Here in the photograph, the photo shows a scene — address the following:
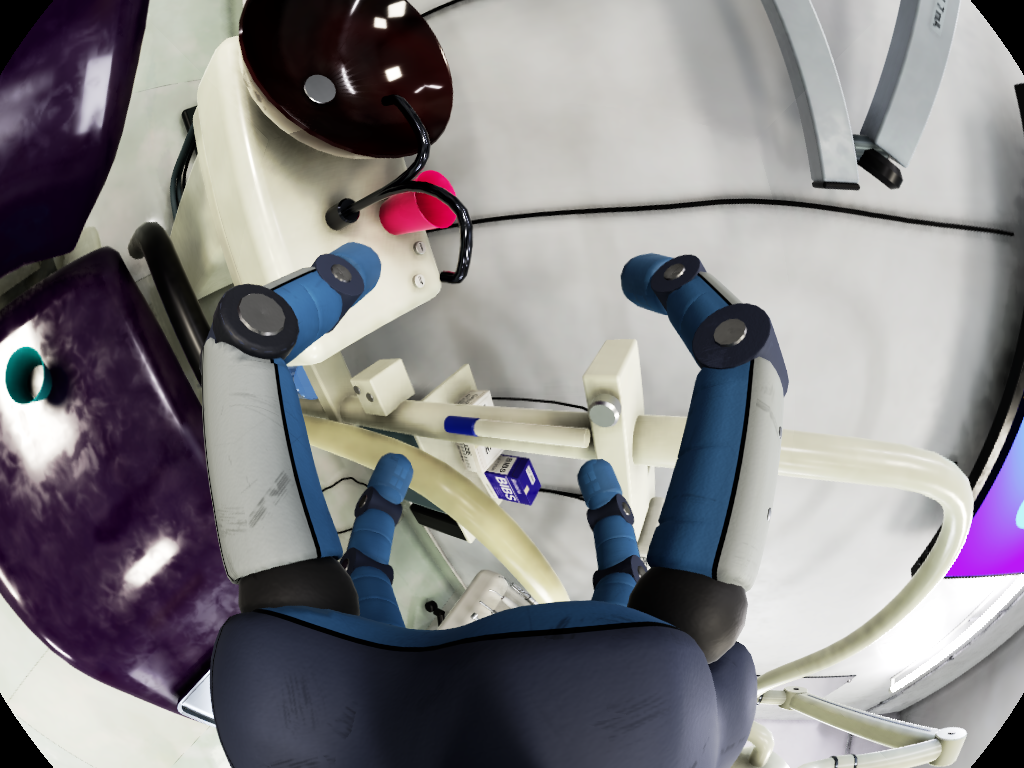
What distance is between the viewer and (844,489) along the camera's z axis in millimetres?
461

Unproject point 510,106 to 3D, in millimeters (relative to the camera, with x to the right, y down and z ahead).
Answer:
(-2, -430, 443)

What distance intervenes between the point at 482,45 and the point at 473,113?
0.127 metres

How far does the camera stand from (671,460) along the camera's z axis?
0.277 metres

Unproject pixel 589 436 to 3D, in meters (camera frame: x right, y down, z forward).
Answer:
(0.064, 0.043, 0.291)

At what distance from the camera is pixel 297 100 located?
246 mm

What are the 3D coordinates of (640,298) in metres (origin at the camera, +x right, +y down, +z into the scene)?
(0.039, -0.026, 0.104)

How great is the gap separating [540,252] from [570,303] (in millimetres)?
98

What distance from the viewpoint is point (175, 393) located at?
363 millimetres

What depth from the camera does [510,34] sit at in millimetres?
369

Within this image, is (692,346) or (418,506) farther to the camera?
(418,506)

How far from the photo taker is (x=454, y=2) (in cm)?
35.1

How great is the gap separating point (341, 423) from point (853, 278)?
0.776 m

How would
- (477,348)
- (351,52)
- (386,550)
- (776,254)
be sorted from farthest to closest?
1. (477,348)
2. (776,254)
3. (351,52)
4. (386,550)

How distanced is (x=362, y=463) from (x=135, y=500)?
1.197 ft

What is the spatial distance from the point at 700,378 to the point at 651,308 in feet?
0.156

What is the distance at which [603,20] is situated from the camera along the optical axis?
0.307 metres

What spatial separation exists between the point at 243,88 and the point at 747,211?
0.613 meters

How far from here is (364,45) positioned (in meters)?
0.271

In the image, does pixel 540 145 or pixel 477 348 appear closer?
pixel 540 145

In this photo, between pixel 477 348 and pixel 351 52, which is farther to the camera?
pixel 477 348

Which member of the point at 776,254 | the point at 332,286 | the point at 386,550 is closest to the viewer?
the point at 332,286

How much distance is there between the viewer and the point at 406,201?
1.112ft
